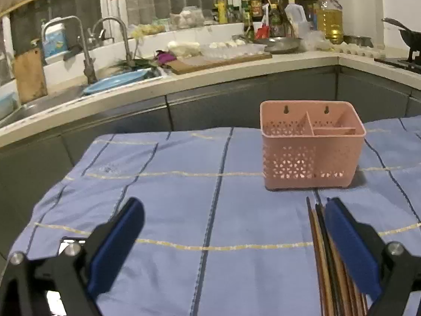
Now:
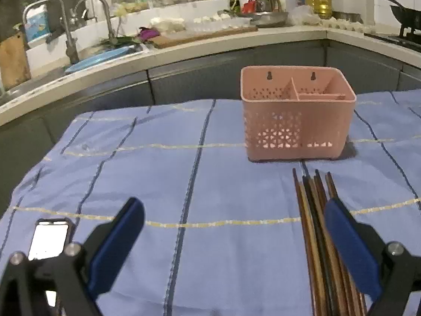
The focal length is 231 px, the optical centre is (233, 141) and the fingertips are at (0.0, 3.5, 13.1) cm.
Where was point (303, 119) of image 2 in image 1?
[317, 152]
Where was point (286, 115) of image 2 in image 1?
[302, 148]
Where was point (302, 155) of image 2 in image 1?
[315, 185]
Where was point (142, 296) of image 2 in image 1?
[168, 310]
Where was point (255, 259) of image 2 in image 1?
[272, 278]
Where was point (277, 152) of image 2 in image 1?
[292, 181]
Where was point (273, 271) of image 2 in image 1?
[288, 290]
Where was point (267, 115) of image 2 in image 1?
[284, 149]
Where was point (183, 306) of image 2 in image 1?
out of view
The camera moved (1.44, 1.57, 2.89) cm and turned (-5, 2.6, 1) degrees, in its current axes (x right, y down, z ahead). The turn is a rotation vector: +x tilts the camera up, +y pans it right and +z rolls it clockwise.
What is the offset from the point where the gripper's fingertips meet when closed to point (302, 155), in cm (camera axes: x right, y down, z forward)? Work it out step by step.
In image 1: (315, 185)
Lens distortion: small
With the camera's turn undone = (315, 185) rotated by (5, -2.6, -1) degrees = (303, 163)
Disparity in y = 163 − 155 = 8 px, too small to triangulate
Estimated depth ≈ 34.0 cm
Right of the camera ≈ 10.4 cm
Down from the camera ≈ 2.2 cm
From the fingertips = (right, down, depth) − fingertips = (10.4, 2.2, 34.0) − (0.0, 3.5, 13.1) = (10.4, -1.3, 20.9) cm
Between the fingers? no
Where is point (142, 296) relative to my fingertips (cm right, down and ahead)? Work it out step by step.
In image 1: (168, 310)
Lens distortion: too large to triangulate
Estimated depth ≈ 18.4 cm
Right of the camera ≈ -9.4 cm
Down from the camera ≈ 16.0 cm
From the fingertips = (right, down, depth) − fingertips = (-9.4, 16.0, 18.4) − (0.0, 3.5, 13.1) = (-9.4, 12.5, 5.3) cm
Between the fingers? no
